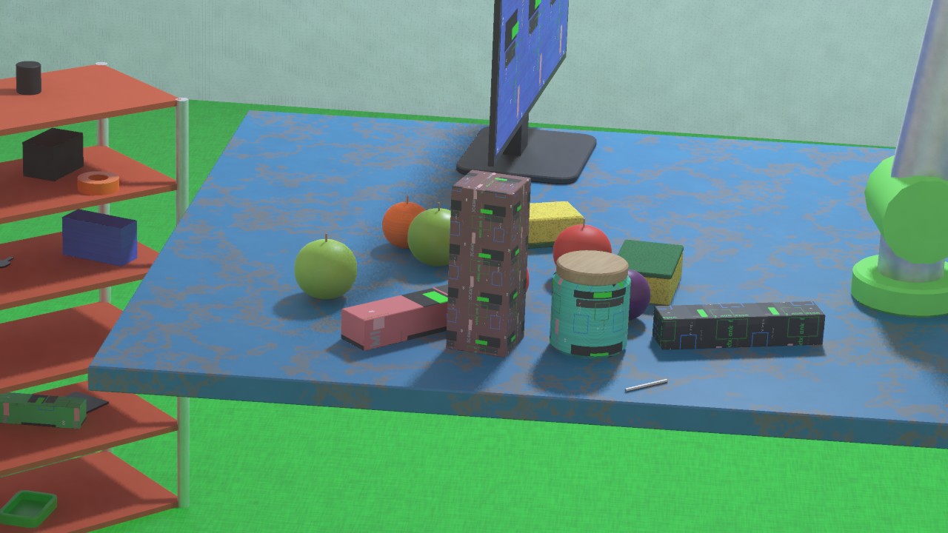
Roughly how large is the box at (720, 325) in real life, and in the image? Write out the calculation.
Physical size ~ 19.9 cm
Endpoints: (652, 328), (824, 322)
Size in pixels = sqrt((824 - 652)**2 + (328 - 322)**2) = 172 px
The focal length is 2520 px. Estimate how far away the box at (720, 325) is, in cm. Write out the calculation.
Distance = focal length * physical size / size in pixels = 2520 * 19.9 / 172 = 291.6 cm
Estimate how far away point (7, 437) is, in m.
4.103
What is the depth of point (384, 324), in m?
2.838
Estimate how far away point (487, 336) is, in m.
2.826
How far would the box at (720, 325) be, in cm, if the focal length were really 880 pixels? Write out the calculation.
Distance = focal length * physical size / size in pixels = 880 * 19.9 / 172 = 101.8 cm
